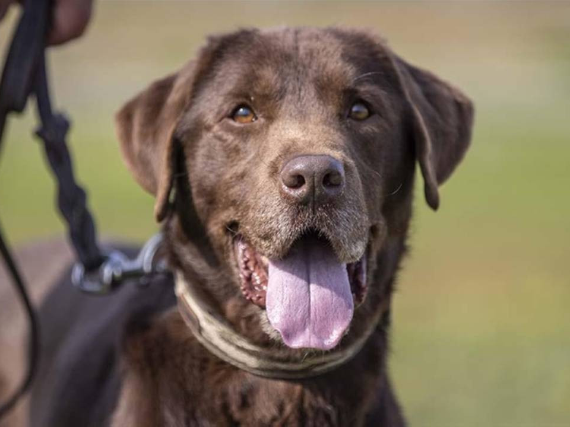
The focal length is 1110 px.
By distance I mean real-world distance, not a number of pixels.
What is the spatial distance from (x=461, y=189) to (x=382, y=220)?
12.3 m

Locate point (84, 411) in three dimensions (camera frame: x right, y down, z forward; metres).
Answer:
(-0.72, 0.71, 3.94)

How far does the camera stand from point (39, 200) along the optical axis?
46.2 feet

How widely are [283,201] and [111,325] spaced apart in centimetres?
104

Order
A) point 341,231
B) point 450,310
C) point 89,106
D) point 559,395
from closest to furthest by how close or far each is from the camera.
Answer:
point 341,231
point 559,395
point 450,310
point 89,106

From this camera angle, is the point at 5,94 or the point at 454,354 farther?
the point at 454,354

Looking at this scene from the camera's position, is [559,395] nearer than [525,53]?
Yes

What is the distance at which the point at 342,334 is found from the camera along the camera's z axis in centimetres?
333

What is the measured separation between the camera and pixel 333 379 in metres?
3.58

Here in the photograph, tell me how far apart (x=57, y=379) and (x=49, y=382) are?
116mm

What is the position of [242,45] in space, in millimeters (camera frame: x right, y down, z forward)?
(-144, -573, 3775)

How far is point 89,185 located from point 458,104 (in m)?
12.0

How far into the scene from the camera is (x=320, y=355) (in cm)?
351

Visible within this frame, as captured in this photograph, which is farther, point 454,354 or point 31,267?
point 454,354

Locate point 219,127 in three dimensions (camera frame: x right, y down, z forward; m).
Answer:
(-0.21, -0.28, 3.63)

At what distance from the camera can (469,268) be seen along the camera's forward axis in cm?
1098

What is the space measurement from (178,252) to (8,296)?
154 cm

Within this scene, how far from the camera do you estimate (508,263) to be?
11223mm

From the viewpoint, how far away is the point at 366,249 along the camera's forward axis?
11.7ft

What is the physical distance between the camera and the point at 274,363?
352 cm

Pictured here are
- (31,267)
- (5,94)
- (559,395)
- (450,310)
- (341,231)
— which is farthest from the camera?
(450,310)

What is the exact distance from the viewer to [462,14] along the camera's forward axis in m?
47.5

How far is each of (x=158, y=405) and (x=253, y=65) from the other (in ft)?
3.77
